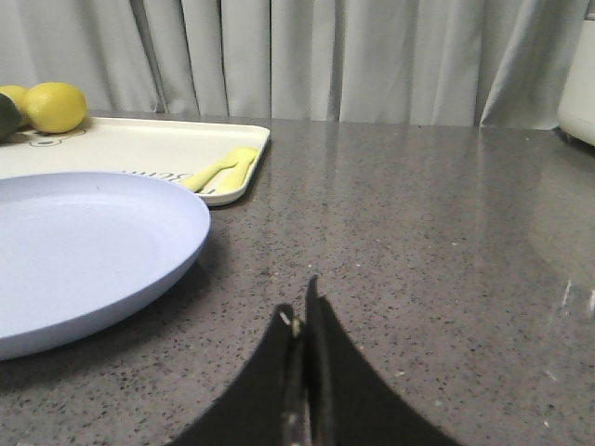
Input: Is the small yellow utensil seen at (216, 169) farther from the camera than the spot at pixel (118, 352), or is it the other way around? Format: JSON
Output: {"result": "small yellow utensil seen at (216, 169)"}
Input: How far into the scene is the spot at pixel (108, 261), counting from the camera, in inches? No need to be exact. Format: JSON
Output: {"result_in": 12}
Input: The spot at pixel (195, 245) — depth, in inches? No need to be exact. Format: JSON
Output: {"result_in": 12}
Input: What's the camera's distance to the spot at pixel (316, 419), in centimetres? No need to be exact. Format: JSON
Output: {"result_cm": 8}
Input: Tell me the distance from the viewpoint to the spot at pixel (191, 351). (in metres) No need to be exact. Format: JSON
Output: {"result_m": 0.24}
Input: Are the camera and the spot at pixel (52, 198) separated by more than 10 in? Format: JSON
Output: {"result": true}
